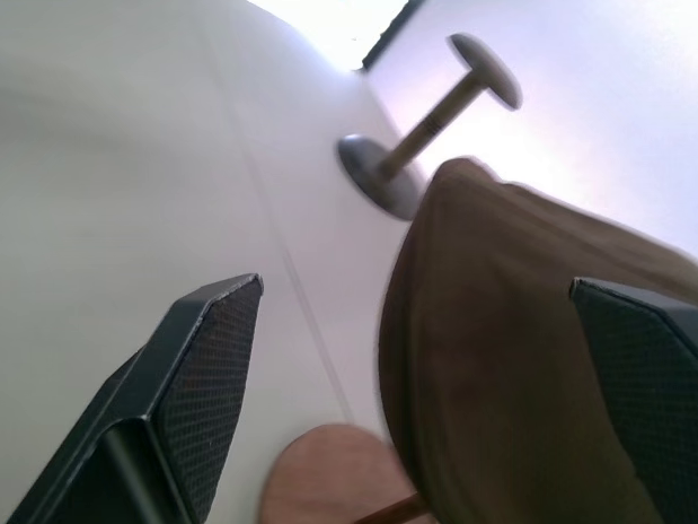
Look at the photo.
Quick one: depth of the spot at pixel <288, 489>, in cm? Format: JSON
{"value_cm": 27.5}

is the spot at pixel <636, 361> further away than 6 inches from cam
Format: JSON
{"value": false}

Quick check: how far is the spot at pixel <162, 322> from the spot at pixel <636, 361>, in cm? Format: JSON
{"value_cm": 8.3}

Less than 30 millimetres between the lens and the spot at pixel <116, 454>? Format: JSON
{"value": false}

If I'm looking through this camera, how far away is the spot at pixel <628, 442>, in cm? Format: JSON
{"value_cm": 8.3}

